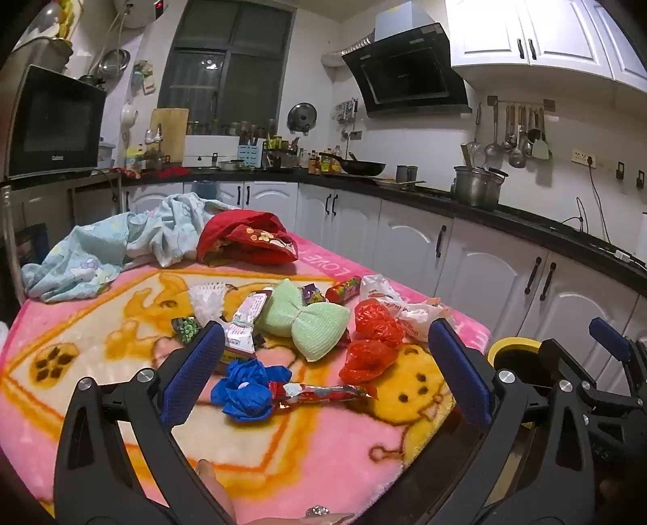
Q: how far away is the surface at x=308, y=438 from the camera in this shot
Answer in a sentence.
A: It's roughly 182 mm from the lens.
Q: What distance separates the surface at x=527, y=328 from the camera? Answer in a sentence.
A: I'd estimate 601 mm.
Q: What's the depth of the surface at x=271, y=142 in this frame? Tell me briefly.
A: Depth: 2001 mm.
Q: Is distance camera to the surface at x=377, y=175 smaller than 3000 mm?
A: yes
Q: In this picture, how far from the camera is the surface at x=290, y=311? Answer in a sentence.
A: I'd say 321 mm.
